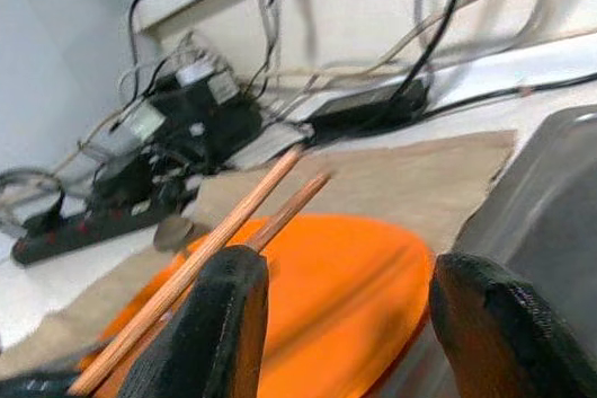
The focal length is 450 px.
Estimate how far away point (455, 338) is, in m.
0.09
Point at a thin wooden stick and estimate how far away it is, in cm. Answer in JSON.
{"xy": [179, 281], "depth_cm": 14.2}
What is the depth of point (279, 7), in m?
0.57
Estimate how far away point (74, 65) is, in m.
0.70
